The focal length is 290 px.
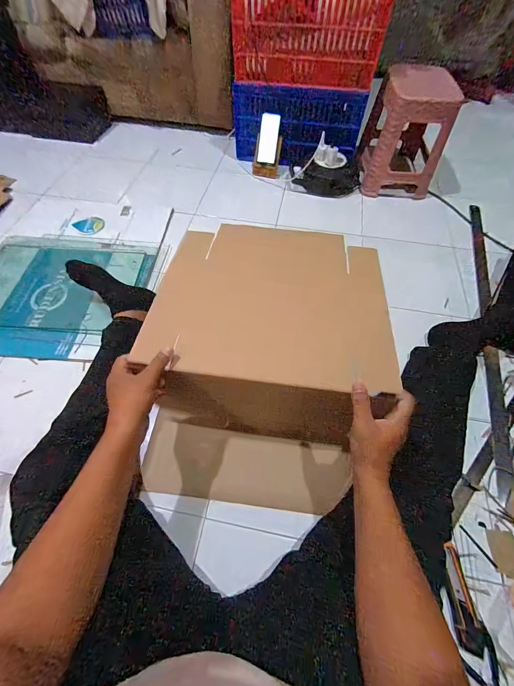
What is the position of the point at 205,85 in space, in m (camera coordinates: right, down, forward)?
(-0.207, -1.029, 1.147)

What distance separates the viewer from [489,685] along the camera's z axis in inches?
16.98

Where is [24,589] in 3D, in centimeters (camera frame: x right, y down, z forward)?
(-23.8, 25.2, 29.3)

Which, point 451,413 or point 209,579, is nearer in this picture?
point 209,579

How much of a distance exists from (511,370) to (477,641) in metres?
0.547

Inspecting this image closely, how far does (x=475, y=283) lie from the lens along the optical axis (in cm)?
83.5

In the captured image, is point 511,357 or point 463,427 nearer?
point 463,427

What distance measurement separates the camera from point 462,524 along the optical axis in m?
0.541

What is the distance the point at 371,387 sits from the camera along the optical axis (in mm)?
541

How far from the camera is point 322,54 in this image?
0.883 m

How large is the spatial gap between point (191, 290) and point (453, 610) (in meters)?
0.727

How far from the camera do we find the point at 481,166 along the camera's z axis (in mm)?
1489

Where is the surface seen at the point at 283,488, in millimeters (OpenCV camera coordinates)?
(53, 299, 588)

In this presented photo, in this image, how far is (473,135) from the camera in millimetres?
1471

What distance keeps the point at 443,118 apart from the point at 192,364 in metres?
0.999

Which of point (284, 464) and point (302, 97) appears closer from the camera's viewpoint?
point (284, 464)

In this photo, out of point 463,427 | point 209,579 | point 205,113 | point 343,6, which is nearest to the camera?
point 209,579

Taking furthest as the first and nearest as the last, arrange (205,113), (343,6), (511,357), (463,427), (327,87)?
(205,113) > (327,87) > (343,6) > (511,357) > (463,427)

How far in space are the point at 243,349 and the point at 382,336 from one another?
0.930 feet

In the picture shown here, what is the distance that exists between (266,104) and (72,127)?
96.7cm

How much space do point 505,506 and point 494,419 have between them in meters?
0.175

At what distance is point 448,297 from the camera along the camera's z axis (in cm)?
81.3

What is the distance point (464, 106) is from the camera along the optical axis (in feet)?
4.814
